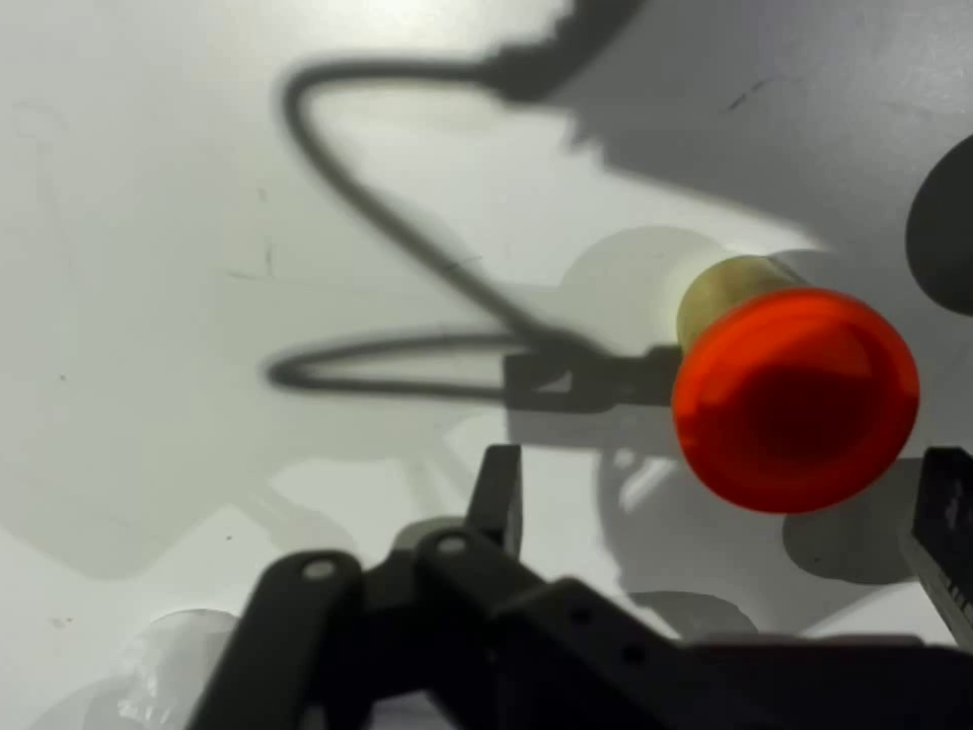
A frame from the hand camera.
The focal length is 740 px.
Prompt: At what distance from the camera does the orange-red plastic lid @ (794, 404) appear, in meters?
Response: Approx. 0.150 m

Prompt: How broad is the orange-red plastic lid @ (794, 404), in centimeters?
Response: Approx. 4.8 cm

